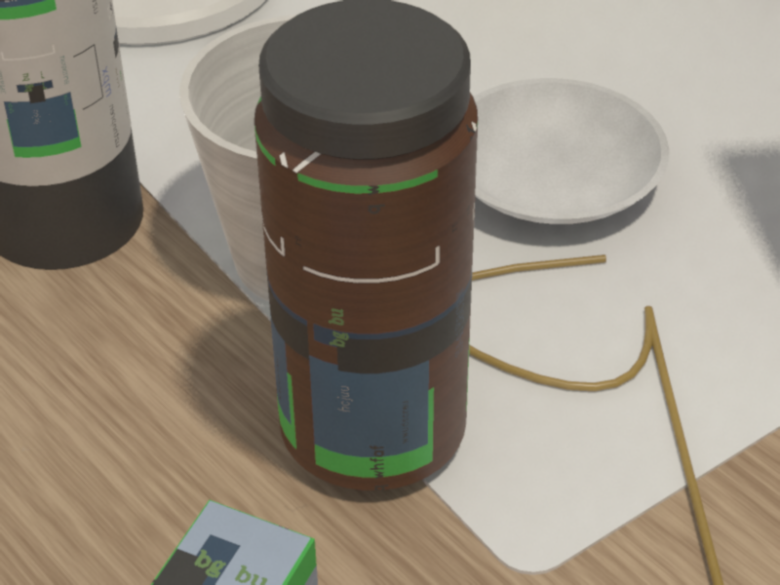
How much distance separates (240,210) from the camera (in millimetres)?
523

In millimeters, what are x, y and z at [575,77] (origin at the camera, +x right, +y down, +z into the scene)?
(77, -90, 655)

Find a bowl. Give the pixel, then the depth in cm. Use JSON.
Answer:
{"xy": [565, 150], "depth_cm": 61.3}

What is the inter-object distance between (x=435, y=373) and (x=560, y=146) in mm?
181

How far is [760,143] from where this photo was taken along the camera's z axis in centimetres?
62.2

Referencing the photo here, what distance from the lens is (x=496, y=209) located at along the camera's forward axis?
0.57m

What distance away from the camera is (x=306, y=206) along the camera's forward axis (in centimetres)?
41.4

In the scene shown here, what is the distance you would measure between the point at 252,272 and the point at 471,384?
0.09 metres

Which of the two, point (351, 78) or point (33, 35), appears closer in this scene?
point (351, 78)

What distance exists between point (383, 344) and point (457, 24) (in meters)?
0.28

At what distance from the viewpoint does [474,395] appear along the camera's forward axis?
0.53m

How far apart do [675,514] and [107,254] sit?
0.747 ft

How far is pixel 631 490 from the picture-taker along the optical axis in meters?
0.49

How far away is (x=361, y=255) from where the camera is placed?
1.381 ft

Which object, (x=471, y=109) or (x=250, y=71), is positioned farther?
(x=250, y=71)

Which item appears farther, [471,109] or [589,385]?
[589,385]

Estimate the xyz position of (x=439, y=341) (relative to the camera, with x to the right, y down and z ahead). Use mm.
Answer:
(14, 14, 454)

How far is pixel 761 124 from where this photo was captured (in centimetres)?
63.1
